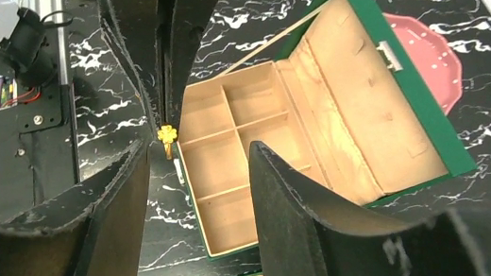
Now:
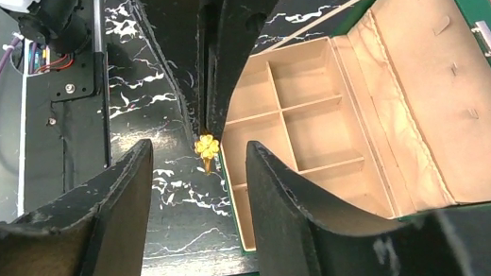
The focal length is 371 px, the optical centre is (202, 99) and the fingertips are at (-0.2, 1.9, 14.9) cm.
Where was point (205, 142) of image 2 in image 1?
[165, 131]
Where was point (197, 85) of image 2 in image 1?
[157, 84]
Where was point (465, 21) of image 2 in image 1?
[371, 42]
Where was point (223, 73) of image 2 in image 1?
[176, 73]
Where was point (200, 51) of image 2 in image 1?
[158, 56]
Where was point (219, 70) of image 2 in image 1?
[173, 71]
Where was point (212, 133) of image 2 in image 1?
[171, 124]
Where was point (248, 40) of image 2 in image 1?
[192, 47]
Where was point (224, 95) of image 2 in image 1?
[178, 92]
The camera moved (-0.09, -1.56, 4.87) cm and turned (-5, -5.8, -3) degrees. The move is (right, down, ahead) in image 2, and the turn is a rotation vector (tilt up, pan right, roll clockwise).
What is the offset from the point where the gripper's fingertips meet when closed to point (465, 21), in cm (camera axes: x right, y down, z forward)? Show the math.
In image 1: (371, 42)
Lens distortion: small
With the camera's turn undone = (371, 42) rotated by (5, 5.8, 3) degrees = (426, 15)
Parallax in x = 426 - 465 = -39 px
Pixels from centre = 426 - 202 = 224 px
Depth = (focal length * move right - pixels from centre * move ahead) / parallax = (371 * (-0.09) - 224 * 4.87) / (-39) = (-33.39 - 1090.88) / (-39) = -1124.27 / (-39) = 28.8 cm
Right of the camera ~ 20.7 cm
Down from the camera ~ -6.1 cm
Offset = (right, down, depth) - fingertips = (20.7, -6.1, 28.8) - (-0.2, 1.9, 14.9) = (20.9, -8.0, 13.9) cm
Between the fingers? no
